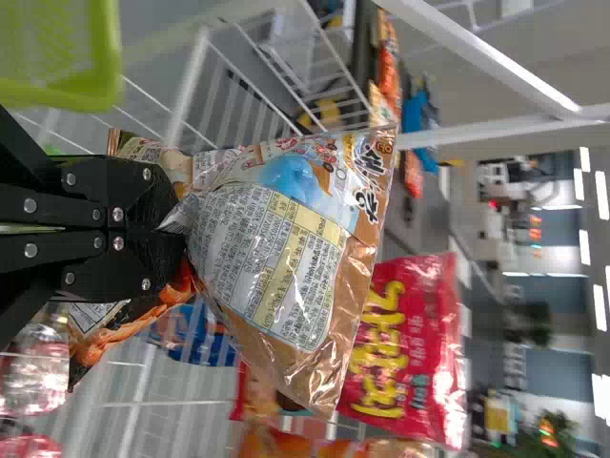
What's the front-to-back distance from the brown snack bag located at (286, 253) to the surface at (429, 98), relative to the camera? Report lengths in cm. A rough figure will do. Around 143 centimeters
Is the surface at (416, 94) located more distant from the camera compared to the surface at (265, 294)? Yes
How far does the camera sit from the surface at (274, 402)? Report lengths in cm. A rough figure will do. Around 34 centimeters
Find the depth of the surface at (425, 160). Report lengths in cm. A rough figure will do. Around 156 centimeters
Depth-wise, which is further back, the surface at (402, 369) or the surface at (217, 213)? The surface at (402, 369)
